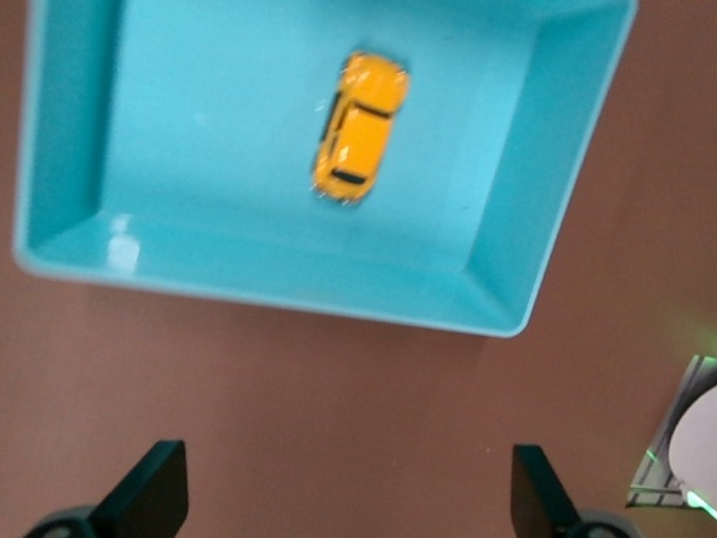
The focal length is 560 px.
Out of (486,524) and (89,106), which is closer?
(89,106)

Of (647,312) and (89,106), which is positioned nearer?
(89,106)

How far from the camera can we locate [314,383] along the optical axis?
0.487m

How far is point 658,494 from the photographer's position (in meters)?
0.625

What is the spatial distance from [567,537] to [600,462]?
545mm

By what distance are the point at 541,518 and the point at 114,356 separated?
0.402m

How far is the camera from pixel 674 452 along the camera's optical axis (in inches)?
23.20

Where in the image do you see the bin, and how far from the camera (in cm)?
(562, 182), 37.1 cm

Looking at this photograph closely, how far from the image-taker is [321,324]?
469mm

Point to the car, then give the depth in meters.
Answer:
[359,126], 0.387 meters

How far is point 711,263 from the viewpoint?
1.711 feet

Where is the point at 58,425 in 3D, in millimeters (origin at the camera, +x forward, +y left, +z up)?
(458, 239, -125)

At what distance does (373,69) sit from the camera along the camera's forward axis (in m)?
0.382

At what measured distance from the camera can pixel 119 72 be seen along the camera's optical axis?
372 mm

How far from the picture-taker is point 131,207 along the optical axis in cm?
40.6

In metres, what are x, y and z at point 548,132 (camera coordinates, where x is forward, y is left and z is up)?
(0.394, -0.138, 0.099)

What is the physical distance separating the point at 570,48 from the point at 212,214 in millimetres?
287

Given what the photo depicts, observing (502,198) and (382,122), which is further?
(502,198)

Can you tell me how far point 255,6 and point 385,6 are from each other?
90 mm
